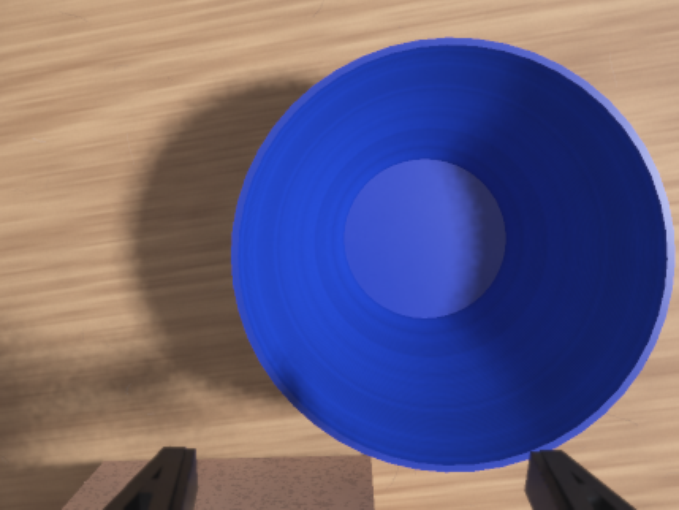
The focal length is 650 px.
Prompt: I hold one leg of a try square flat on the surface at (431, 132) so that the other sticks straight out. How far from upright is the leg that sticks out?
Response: 59 deg

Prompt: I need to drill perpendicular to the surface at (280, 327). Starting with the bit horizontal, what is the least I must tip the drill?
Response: 25 deg

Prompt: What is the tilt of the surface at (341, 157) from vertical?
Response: 30 deg

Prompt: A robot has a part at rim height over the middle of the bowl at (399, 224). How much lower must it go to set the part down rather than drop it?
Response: 49 mm

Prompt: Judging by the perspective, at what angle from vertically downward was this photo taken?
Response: 7 deg

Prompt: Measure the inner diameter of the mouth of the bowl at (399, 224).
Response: 101 mm

